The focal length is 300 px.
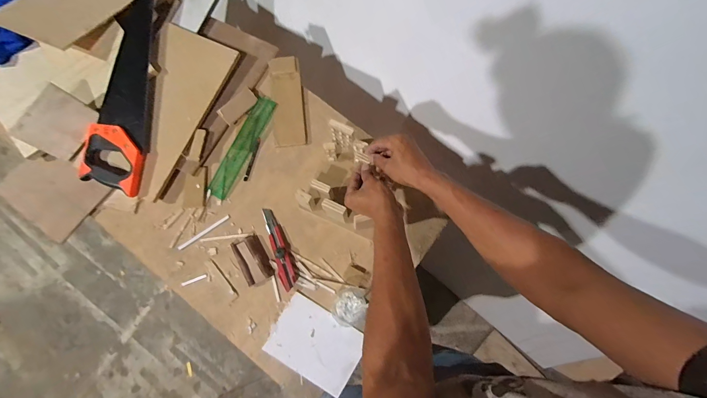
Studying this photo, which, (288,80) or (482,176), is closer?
(288,80)

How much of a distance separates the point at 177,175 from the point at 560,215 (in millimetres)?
1096

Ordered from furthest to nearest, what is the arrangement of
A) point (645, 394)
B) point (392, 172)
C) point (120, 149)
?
point (120, 149) > point (392, 172) > point (645, 394)

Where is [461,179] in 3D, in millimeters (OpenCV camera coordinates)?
(384, -69, 1067)

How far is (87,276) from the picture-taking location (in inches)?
55.70

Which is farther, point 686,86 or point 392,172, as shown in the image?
point 686,86

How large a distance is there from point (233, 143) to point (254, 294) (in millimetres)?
346

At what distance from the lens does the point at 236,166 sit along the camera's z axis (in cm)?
69.0

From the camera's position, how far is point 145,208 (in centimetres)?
66.3

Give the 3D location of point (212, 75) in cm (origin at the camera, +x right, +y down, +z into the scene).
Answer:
(-33.3, -29.1, 70.6)

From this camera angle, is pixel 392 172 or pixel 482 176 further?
pixel 482 176

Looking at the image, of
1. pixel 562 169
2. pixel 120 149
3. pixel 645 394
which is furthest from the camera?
pixel 562 169

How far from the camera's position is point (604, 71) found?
698mm

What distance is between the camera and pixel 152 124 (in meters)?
0.658

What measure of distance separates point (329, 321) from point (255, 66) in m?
0.618

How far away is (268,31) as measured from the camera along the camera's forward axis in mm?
1143

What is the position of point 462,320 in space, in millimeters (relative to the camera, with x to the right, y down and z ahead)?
(524, 583, 1440)

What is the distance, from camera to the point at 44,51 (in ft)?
2.152

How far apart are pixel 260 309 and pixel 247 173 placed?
0.299 meters

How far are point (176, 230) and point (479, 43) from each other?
920 mm

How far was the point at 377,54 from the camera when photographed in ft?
3.301

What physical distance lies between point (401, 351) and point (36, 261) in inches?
75.52

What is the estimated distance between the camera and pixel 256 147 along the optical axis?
70.1 cm
